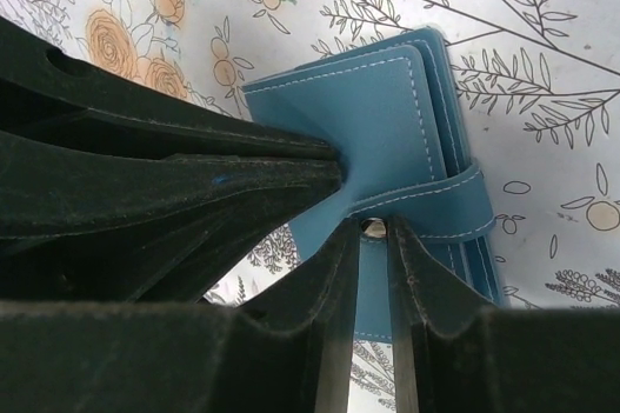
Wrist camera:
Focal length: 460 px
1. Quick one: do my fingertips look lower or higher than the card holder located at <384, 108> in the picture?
In the picture, the fingertips appear lower than the card holder located at <384, 108>.
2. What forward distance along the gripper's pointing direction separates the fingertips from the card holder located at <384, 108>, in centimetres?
2.3 centimetres.
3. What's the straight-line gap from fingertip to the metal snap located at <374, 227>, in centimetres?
Something like 0.5 centimetres.
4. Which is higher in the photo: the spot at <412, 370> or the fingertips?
The fingertips are higher in the photo.
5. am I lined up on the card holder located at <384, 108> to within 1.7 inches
yes
